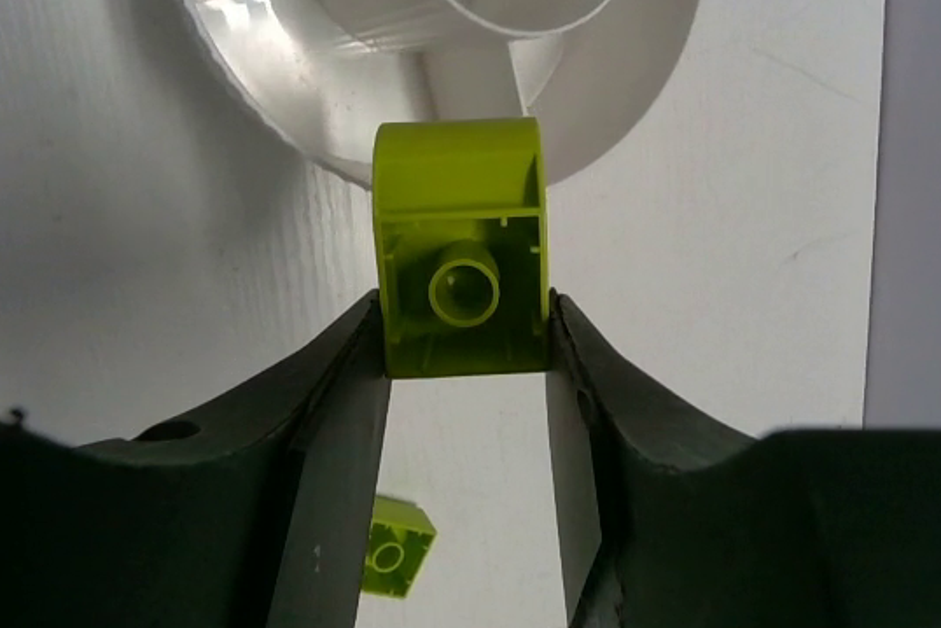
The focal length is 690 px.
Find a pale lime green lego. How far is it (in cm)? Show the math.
Pixel: (460, 242)
Opposite edges: (456, 123), (466, 373)
Apparent span = √((466 - 456)² + (373 - 123)²) = 250 px
Actual span ≈ 4.8 cm
Distance = focal length · actual span / apparent span = 690 · 4.8 / 250 = 13.2 cm
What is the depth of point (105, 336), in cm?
23.7
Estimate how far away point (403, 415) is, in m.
0.295
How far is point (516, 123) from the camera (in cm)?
13.2
